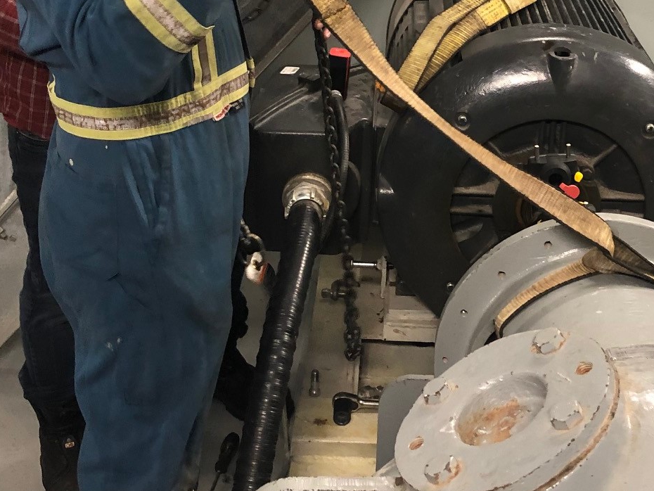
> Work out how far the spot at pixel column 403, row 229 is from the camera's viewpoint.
About 2.06 m.
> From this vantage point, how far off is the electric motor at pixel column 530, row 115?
About 1.96 m.
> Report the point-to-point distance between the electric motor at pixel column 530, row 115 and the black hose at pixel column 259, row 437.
I'd say 0.64 m.
